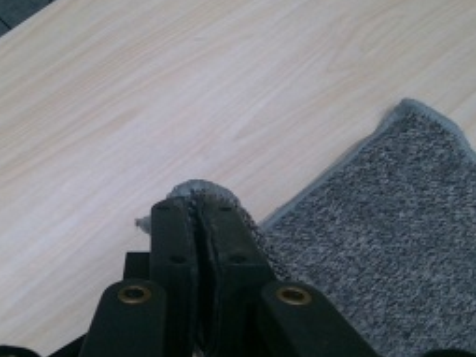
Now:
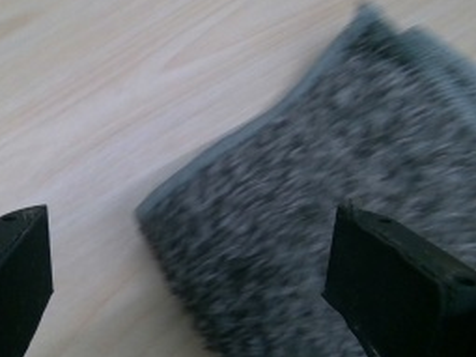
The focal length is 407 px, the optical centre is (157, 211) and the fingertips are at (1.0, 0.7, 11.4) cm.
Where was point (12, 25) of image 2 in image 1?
[126, 117]
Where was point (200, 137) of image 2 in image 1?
[267, 184]
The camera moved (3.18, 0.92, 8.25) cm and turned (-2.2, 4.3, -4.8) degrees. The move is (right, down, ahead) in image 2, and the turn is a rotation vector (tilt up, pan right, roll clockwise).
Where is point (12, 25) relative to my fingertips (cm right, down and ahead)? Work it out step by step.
Match in image 1: (126, 117)
Lens distortion: small
Corrected for the turn = (126, 117) rotated by (2.2, -4.3, 4.8) degrees = (103, 96)
Disparity in x = 103 − 12 = 91 px
Pixels from centre = 103 − 157 = -54 px
Depth = (focal length × move right − pixels from centre × move ahead) ÷ disparity = (407 × 3.18 − (-54) × 8.25) ÷ 91 = (1294.26 − (-445.5)) ÷ 91 = 1739.76 ÷ 91 = 19.1 cm
Right of the camera = (x − centre x) × depth ÷ focal length = (12 − 157) × 19.1 ÷ 407 = -6.8 cm
Down from the camera = (y − centre y) × depth ÷ focal length = (25 − 211) × 19.1 ÷ 407 = -8.7 cm
Offset = (right, down, depth) − fingertips = (-6.8, -8.7, 19.1) − (1.0, 0.7, 11.4) = (-7.8, -9.4, 7.7) cm
Between the fingers? no
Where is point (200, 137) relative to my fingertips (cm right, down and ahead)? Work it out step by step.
Match in image 1: (267, 184)
Lens distortion: small
Corrected for the turn = (267, 184) rotated by (2.2, -4.3, 4.8) degrees = (238, 177)
Disparity in y = 177 − 137 = 40 px
Pixels from centre = 177 − 211 = -34 px
Depth = (focal length × move down − pixels from centre × move ahead) ÷ disparity = (407 × 0.92 − (-34) × 8.25) ÷ 40 = (374.44 − (-280.5)) ÷ 40 = 654.94 ÷ 40 = 16.4 cm
Right of the camera = (x − centre x) × depth ÷ focal length = (200 − 157) × 16.4 ÷ 407 = 1.7 cm
Down from the camera = (y − centre y) × depth ÷ focal length = (137 − 211) × 16.4 ÷ 407 = -3.0 cm
Offset = (right, down, depth) − fingertips = (1.7, -3.0, 16.4) − (1.0, 0.7, 11.4) = (0.7, -3.7, 5.0) cm
Between the fingers? no
